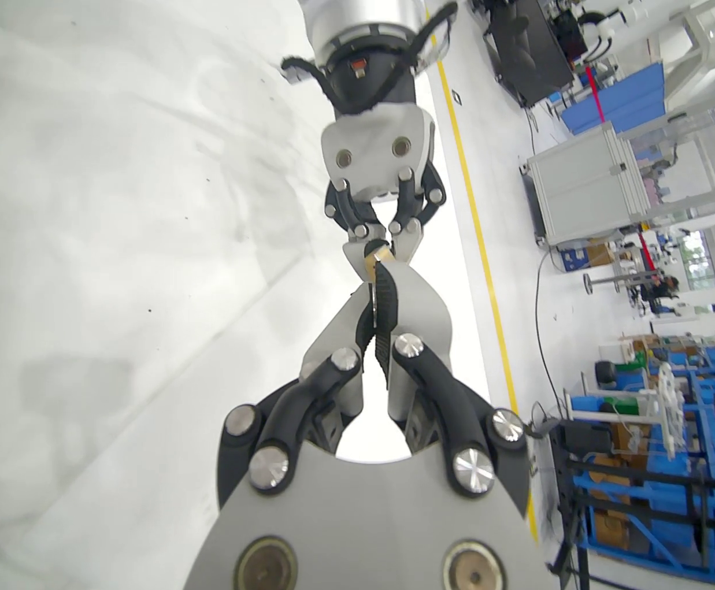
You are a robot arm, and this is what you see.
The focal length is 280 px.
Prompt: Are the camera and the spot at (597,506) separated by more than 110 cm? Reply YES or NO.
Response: YES.

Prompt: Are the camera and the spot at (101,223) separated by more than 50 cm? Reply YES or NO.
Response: NO.

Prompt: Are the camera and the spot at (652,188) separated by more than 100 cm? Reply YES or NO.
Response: YES.

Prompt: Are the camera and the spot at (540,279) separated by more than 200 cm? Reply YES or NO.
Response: YES.

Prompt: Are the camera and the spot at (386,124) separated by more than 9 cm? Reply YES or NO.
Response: YES.

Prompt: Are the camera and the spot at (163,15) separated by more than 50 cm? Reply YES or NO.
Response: NO.

